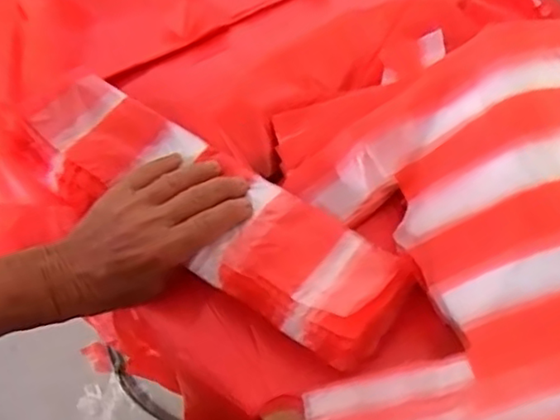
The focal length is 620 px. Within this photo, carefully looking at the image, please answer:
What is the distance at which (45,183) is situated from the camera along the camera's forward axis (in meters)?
0.461

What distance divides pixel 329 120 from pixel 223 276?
16.3 cm

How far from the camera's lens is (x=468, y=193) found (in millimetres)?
428

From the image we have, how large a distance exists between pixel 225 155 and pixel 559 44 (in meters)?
0.269

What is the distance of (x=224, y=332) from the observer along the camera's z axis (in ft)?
1.427

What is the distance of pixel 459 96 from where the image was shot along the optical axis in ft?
1.550

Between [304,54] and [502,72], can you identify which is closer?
[502,72]

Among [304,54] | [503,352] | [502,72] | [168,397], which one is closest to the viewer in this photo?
[503,352]

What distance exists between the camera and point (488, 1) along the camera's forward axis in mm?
600

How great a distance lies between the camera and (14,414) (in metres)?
0.860

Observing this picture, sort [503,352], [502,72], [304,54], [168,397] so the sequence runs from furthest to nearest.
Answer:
1. [168,397]
2. [304,54]
3. [502,72]
4. [503,352]

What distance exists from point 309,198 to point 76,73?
0.673 ft

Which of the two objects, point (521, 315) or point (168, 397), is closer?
point (521, 315)

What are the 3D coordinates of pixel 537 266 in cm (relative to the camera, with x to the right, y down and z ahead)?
(15.7, 3.5, 37.9)

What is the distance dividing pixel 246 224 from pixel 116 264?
0.308 ft

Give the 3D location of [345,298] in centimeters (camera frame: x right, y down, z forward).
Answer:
(4.3, 5.9, 41.2)

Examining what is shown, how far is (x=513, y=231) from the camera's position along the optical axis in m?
0.394

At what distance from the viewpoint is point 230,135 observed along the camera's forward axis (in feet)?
1.636

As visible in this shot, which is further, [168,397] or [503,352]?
[168,397]

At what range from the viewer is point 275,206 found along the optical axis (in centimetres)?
45.6

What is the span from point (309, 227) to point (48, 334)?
1.849 feet

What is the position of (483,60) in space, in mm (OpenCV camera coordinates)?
(156, -114, 475)

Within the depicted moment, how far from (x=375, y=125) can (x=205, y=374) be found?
0.224m
